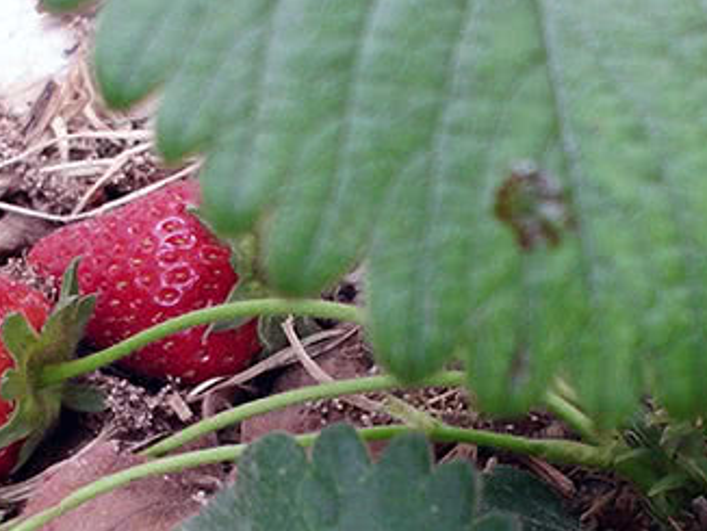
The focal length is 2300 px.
Seen from the camera, the strawberry stem at (155, 471) lies at a depth of 25 cm.
The strawberry stem at (155, 471) and the strawberry calyx at (31, 363) are 3 cm apart.
Looking through the camera, the strawberry calyx at (31, 363) is about 27 cm away.
The z-distance from the camera to point (296, 469) is 22 cm.
distance from point (278, 118) to point (296, 469) is roughly 4 cm
From the viewpoint of this photo, point (328, 159) is 19 cm away.
Measured from the camera, point (278, 118) is 19 cm away.
